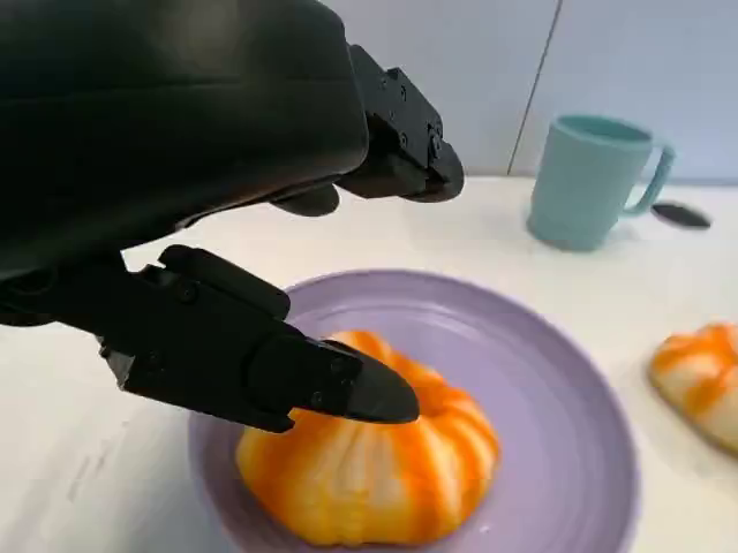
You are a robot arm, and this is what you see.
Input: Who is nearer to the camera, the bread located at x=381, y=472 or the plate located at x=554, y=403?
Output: The bread.
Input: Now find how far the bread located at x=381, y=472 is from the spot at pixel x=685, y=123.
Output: About 49.4 centimetres.
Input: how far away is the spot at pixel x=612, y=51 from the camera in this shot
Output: About 41.1 centimetres.
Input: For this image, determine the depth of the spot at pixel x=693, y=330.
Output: About 29.9 centimetres.
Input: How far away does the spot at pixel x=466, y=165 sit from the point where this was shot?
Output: About 47.7 centimetres.
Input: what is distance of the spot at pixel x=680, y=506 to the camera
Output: About 19.9 centimetres.
